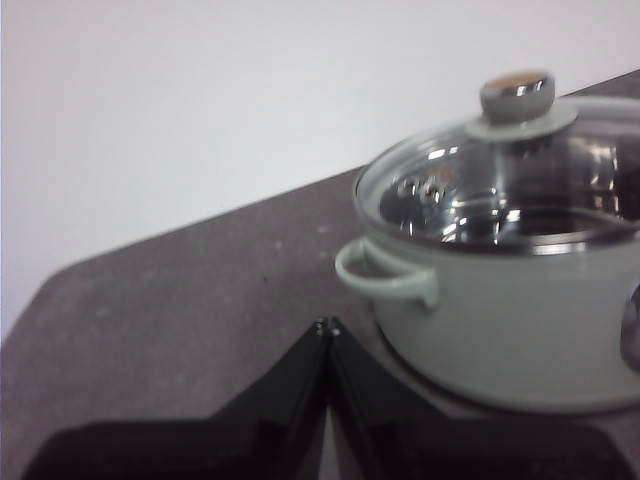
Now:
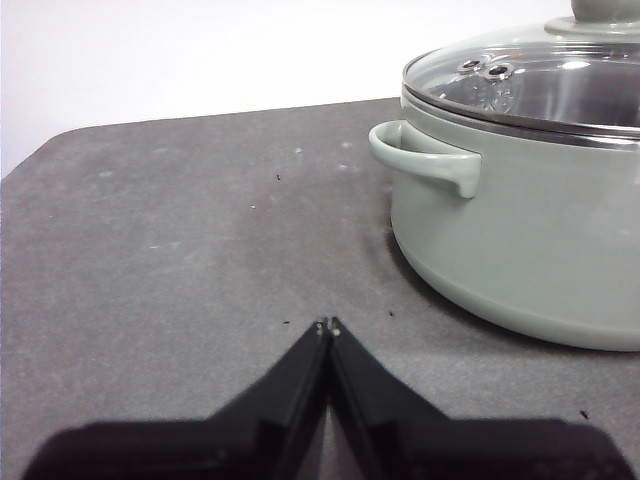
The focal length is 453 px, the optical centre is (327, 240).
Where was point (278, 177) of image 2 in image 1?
[265, 279]
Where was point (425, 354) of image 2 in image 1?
hidden
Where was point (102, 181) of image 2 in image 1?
[100, 320]
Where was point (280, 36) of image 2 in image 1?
[240, 139]
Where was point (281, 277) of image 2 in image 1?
hidden
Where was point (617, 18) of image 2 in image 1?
[525, 118]
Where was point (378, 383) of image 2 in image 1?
on the gripper
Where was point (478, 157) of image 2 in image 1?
[433, 273]
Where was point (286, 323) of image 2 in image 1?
hidden
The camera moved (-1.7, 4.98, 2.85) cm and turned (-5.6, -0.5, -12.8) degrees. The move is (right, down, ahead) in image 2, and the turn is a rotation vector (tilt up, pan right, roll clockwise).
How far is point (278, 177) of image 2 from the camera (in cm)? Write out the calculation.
In image 1: (265, 279)
Lens distortion: small
Corrected for the turn = (265, 279) rotated by (5.6, 0.5, 12.8) degrees = (267, 221)
Shift in y = 221 - 177 = 44 px
Pixels from centre = 221 - 240 = -19 px
Depth = (focal length * move down - pixels from centre * move ahead) / shift = (453 * 4.98 - (-19) * 2.85) / 44 = (2255.94 - (-54.15)) / 44 = 2310.09 / 44 = 52.5 cm
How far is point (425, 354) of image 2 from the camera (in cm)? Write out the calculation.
In image 1: hidden, so can't triangulate
Depth ≈ 28.0 cm
